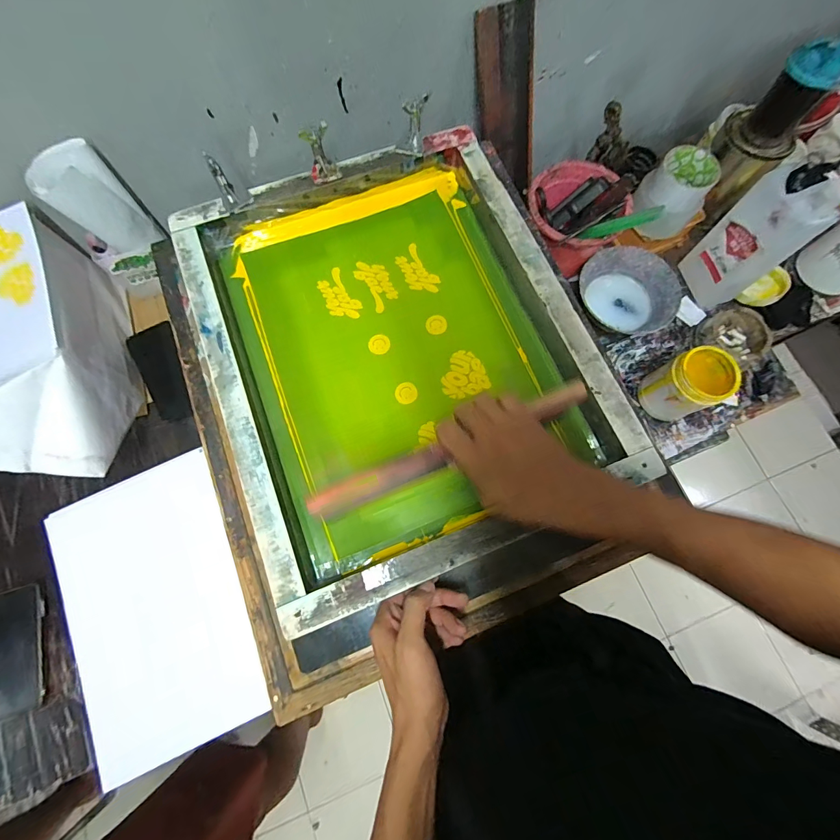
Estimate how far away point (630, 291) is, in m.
0.61
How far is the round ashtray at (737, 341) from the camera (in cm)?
62.7
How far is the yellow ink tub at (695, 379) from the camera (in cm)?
57.3
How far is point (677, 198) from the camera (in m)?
0.59
